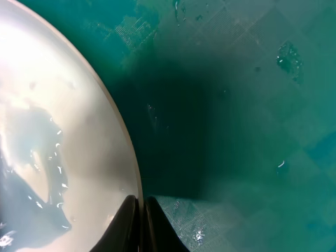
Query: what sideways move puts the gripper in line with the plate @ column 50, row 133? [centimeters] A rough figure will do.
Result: 4 cm left, roughly.
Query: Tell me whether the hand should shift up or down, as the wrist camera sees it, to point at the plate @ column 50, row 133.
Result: Move up in the image.
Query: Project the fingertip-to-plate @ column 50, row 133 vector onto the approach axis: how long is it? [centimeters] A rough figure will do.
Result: Estimated 3 cm.
